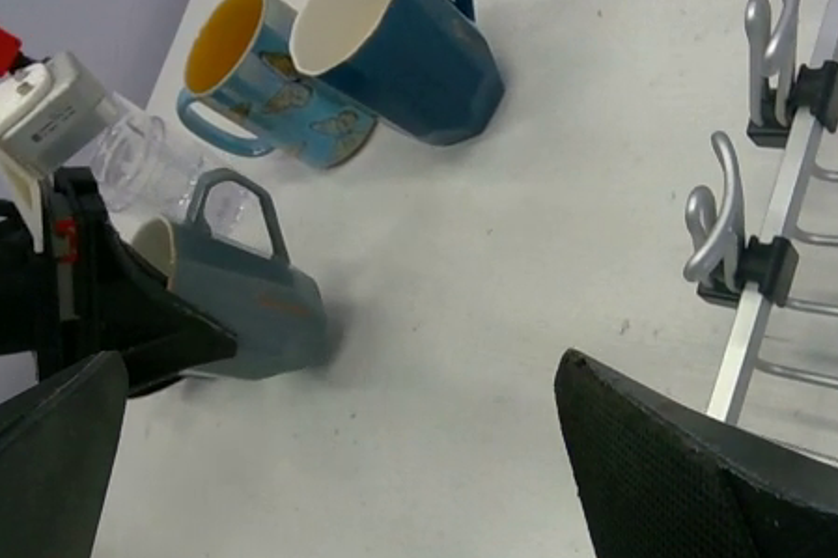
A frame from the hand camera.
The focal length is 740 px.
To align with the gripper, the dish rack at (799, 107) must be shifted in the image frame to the left.
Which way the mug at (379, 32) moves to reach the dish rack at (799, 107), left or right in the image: right.
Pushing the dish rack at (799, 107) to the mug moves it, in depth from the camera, farther
